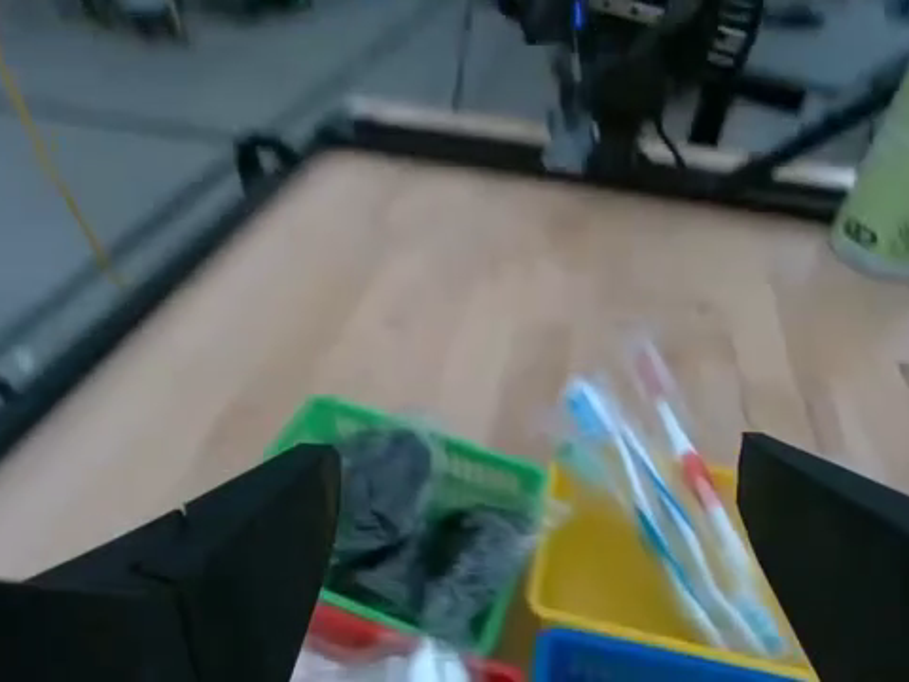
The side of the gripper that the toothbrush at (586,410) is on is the right.
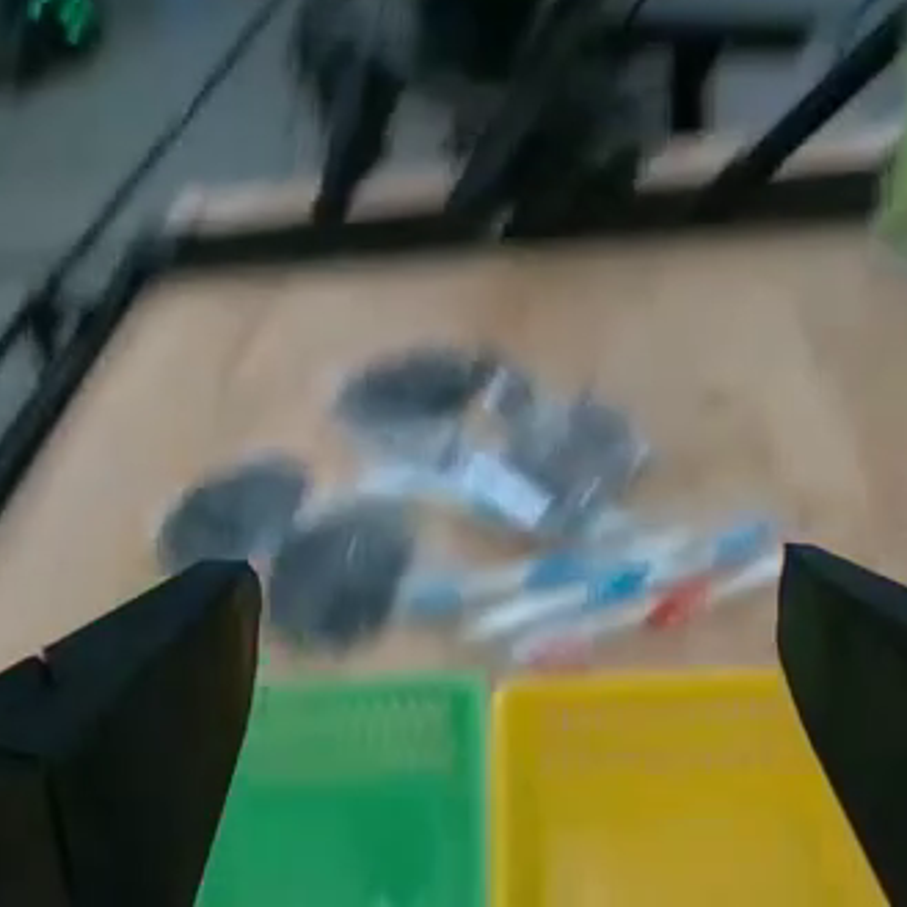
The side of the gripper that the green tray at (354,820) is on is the left.
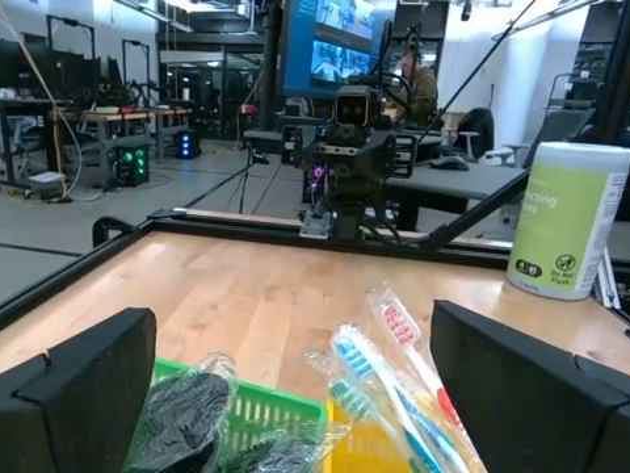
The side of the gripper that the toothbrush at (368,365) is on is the right.
